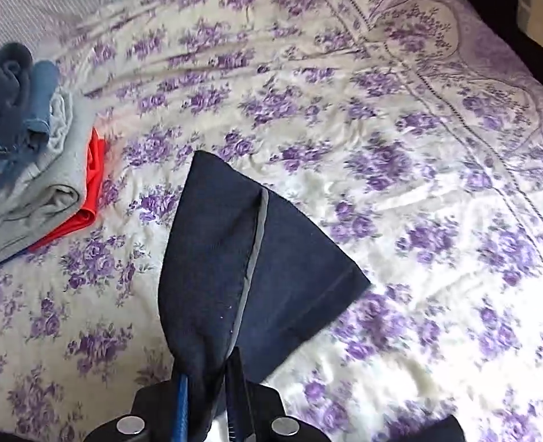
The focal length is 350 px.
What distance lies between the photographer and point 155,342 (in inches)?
10.79

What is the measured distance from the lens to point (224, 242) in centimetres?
15.8

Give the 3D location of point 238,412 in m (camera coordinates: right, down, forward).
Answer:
(-0.007, 0.046, 0.077)

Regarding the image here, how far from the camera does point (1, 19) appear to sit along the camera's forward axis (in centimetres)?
41.4

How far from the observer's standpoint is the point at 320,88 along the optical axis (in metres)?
0.442

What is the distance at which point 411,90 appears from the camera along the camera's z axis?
1.422 feet

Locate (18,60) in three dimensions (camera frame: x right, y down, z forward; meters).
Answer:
(-0.257, -0.186, 0.280)

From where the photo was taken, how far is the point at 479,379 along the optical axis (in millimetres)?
223

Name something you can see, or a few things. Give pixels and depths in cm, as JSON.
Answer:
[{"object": "quilt", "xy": [435, 199], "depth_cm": 32.3}, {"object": "hemmed pant leg", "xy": [235, 251], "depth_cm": 15.6}]

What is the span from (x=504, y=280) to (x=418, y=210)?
105mm

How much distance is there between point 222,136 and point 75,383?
312 mm

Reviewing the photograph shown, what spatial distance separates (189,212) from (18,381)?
287 millimetres

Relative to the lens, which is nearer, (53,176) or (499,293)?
(499,293)

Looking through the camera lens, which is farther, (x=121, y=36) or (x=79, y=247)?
(x=121, y=36)

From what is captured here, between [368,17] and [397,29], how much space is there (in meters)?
0.055

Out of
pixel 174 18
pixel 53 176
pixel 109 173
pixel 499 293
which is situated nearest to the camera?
pixel 499 293

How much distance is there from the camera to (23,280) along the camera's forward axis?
331mm

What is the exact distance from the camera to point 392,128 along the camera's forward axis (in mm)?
386
